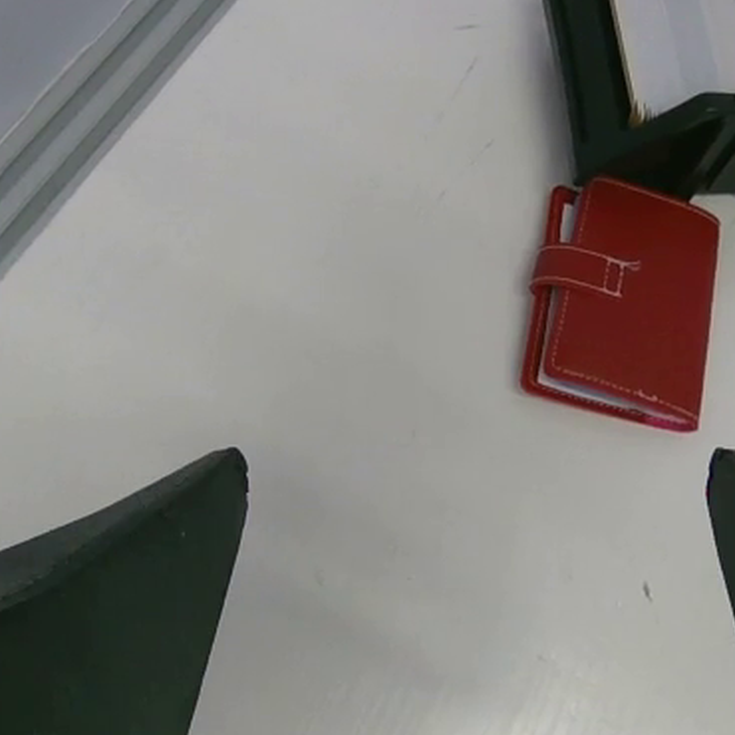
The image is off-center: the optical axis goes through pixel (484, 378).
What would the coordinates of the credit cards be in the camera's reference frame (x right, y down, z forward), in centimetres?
[9.9, -15.1, 34.3]
